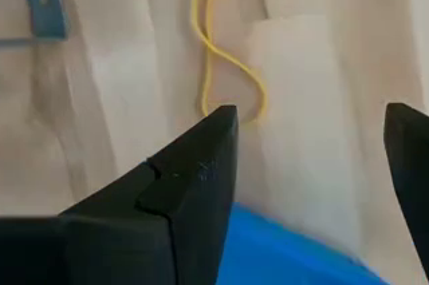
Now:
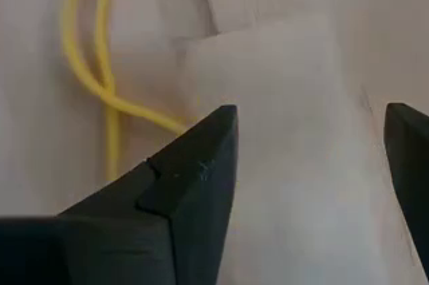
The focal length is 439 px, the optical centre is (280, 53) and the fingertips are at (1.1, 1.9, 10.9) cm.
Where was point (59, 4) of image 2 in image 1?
out of view
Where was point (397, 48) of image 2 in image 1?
[365, 37]
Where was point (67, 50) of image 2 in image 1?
[192, 19]
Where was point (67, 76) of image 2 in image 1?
[190, 32]
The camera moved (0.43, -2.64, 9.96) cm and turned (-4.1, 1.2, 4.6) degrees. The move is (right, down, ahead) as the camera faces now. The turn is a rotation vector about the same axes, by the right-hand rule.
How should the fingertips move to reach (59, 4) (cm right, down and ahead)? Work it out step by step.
In image 1: out of view, so can't triangulate
Depth by eye ≈ 10.9 cm
Right of the camera = (x − centre x) × depth ÷ focal length = (59 − 280) × 10.9 ÷ 439 = -5.5 cm
Down from the camera = (y − centre y) × depth ÷ focal length = (4 − 53) × 10.9 ÷ 439 = -1.2 cm
Offset = (right, down, depth) − fingertips = (-5.5, -1.2, 10.9) − (1.1, 1.9, 10.9) = (-6.6, -3.1, 0.0) cm
Would the fingertips close on that exact spot? no
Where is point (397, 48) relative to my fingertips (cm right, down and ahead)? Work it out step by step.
In image 1: (365, 37)
Lens distortion: small
Corrected for the turn = (365, 37) rotated by (4.1, -1.2, -4.6) degrees = (353, -1)
Parallax in y = -1 − 48 = -49 px
Pixels from centre = -1 − 53 = -54 px
Depth = (focal length × move down − pixels from centre × move ahead) ÷ parallax = (439 × (-2.64) − (-54) × 9.96) ÷ (-49) = (-1158.96 − (-537.84)) ÷ (-49) = -621.12 ÷ (-49) = 12.7 cm
Right of the camera = (x − centre x) × depth ÷ focal length = (397 − 280) × 12.7 ÷ 439 = 3.4 cm
Down from the camera = (y − centre y) × depth ÷ focal length = (48 − 53) × 12.7 ÷ 439 = -0.1 cm
Offset = (right, down, depth) − fingertips = (3.4, -0.1, 12.7) − (1.1, 1.9, 10.9) = (2.3, -2.0, 1.8) cm
Would the fingertips close on that exact spot? no
